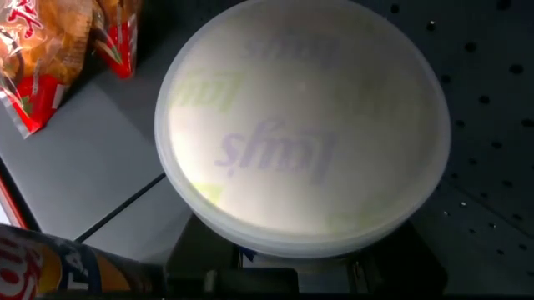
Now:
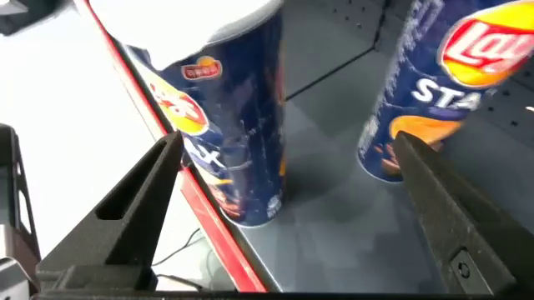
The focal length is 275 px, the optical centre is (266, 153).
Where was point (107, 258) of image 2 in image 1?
on the gripper
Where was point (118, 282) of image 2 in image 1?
on the gripper
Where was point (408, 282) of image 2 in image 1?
out of view
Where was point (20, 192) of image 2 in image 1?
out of view
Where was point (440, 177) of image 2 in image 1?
on the gripper
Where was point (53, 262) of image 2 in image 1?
on the gripper
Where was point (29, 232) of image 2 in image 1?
out of view
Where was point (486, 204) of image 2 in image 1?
on the gripper
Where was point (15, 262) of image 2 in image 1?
out of view
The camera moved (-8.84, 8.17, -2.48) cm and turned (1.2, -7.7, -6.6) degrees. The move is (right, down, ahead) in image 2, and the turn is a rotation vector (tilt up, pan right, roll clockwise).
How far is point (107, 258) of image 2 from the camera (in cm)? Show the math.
In image 1: it moves with the camera, so can't triangulate
Estimated depth ≈ 6.7 cm
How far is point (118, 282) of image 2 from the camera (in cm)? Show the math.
In image 1: it moves with the camera, so can't triangulate
Estimated depth ≈ 6.4 cm
